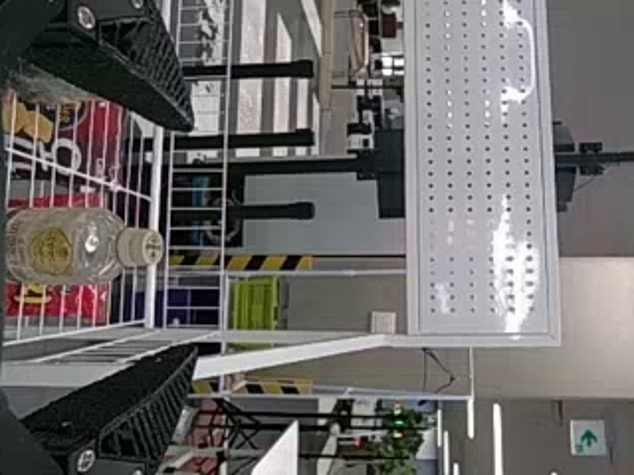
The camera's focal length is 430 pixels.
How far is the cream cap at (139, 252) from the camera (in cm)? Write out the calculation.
True size ≈ 3.0 cm
Opposite edges: (139, 228), (139, 266)
Size in the image = 266 - 228 = 38 px
Depth = focal length * true size / size in the image = 430 * 3.0 / 38 = 33.9 cm
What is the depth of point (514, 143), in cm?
56.7
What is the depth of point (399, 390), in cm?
208.6
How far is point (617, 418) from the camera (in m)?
2.63
